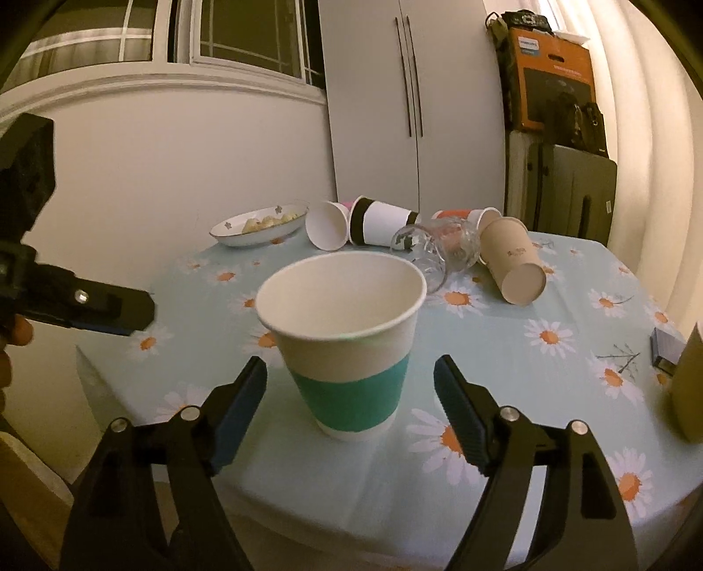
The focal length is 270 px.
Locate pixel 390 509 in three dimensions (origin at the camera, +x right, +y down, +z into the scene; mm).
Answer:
(21, 108, 101)

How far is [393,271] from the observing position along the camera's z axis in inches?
5.36

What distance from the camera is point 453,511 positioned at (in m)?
0.093

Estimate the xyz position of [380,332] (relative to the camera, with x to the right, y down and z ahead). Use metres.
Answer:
(0.011, 0.014, 0.090)

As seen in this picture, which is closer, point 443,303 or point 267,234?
point 443,303

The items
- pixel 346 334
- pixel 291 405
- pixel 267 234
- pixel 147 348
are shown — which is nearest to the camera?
pixel 346 334

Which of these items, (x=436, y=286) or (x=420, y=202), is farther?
(x=420, y=202)

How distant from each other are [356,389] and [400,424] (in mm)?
63

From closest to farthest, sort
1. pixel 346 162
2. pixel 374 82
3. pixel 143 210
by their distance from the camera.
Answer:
1. pixel 143 210
2. pixel 374 82
3. pixel 346 162

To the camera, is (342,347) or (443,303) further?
(443,303)

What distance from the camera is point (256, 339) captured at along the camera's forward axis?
233 mm

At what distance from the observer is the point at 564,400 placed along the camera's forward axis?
0.432 feet

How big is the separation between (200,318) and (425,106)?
1495mm

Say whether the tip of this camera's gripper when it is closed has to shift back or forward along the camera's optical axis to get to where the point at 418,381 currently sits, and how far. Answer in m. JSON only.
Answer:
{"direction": "forward", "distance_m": 0.047}

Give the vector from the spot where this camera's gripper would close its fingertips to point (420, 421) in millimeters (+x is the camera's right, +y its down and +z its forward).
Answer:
(43, 42, 18)

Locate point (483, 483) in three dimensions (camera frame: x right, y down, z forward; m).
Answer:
(0.072, 0.102, 0.103)

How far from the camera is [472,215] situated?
0.964 feet

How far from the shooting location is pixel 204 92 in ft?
1.997

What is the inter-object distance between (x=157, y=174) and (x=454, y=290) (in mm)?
775

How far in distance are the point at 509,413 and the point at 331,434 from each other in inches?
4.16

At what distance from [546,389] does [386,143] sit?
1.521 m

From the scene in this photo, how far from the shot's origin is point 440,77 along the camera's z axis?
41.24 inches

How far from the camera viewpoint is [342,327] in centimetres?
14.6

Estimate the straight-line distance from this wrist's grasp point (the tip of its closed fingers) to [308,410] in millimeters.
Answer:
59

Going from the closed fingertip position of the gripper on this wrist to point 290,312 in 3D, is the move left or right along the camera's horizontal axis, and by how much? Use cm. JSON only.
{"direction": "left", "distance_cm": 3.0}

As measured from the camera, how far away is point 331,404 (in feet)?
0.379

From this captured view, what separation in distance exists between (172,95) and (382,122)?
3.715 feet
